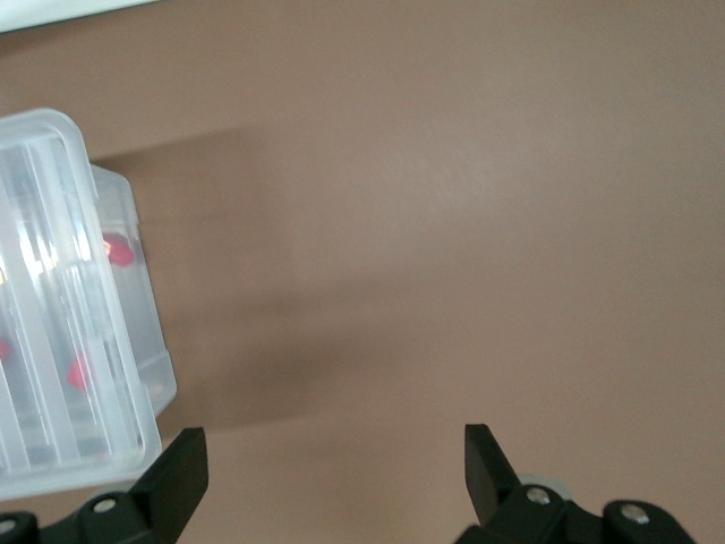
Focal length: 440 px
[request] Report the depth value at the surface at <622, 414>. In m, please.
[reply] about 0.600 metres
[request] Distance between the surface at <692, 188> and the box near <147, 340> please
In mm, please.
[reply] about 756 millimetres
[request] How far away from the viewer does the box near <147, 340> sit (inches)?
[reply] about 23.8 inches
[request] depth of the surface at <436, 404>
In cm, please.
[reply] about 61.9 centimetres
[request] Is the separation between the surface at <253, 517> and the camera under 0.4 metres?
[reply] no
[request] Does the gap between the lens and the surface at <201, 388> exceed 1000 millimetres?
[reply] no
